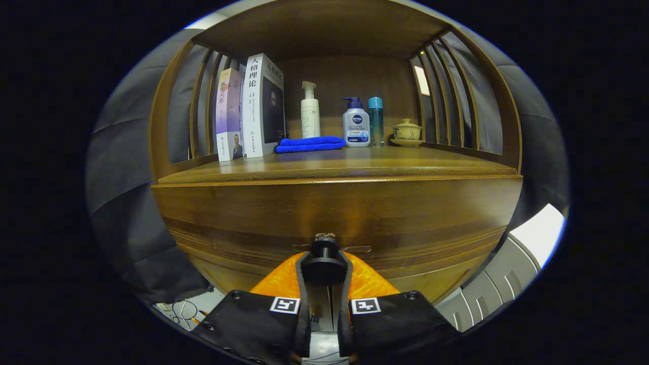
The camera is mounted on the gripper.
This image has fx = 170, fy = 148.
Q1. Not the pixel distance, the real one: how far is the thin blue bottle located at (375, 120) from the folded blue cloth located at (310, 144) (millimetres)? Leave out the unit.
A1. 170

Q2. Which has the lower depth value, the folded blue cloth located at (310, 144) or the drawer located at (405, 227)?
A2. drawer

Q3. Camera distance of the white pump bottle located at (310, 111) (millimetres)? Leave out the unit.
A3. 337

